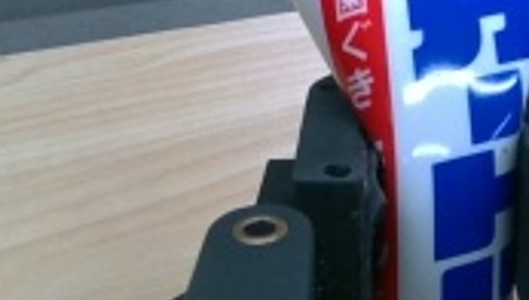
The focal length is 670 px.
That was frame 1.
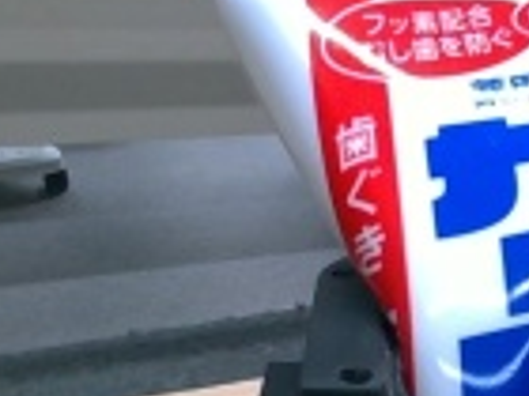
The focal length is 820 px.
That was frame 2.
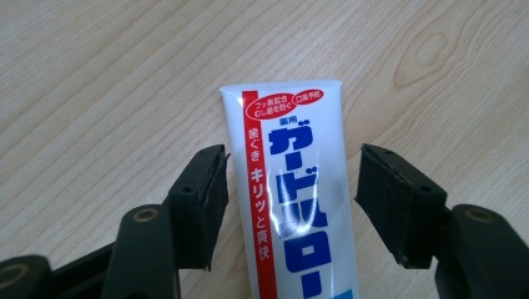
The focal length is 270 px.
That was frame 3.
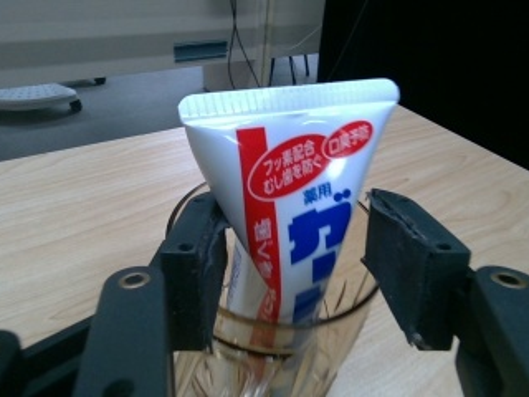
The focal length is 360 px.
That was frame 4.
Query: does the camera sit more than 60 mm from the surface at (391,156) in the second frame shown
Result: Yes.
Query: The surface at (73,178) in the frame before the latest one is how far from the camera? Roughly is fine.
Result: Approx. 132 mm.
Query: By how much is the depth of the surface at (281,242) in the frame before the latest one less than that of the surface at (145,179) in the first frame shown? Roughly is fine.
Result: 173 mm.
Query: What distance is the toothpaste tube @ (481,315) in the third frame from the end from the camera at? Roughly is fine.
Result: Approx. 85 mm.
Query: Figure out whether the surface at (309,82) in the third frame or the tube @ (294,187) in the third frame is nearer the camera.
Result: The tube @ (294,187) in the third frame.
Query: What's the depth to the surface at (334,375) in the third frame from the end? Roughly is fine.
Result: Approx. 78 mm.
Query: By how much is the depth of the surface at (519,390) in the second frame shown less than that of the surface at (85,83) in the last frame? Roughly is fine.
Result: 1934 mm.
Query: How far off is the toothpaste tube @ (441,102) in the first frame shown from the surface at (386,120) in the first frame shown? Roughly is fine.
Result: Approx. 7 mm.
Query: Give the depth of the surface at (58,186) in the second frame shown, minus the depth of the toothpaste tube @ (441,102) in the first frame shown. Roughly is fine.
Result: 1904 mm.
